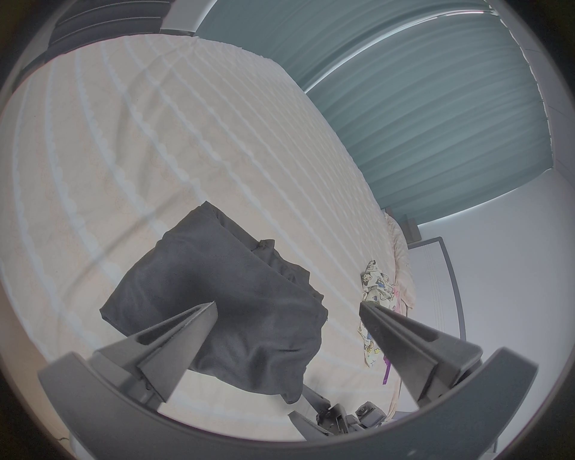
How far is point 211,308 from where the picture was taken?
Around 8.4 cm.
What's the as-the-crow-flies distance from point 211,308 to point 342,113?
Close to 156.3 cm.
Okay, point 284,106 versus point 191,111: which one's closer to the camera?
Point 191,111, it seems.
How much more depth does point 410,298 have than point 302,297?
Estimated 65.9 cm.
